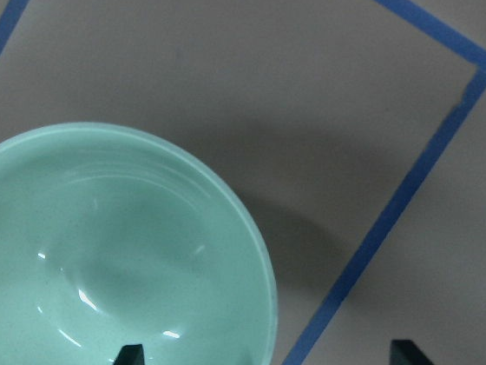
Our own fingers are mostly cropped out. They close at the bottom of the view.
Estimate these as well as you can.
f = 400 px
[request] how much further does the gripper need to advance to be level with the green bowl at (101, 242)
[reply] Around 0.058 m.
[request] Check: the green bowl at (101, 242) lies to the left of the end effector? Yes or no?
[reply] Yes.
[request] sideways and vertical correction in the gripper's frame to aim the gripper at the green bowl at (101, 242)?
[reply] Left: 0.083 m, up: 0.032 m.
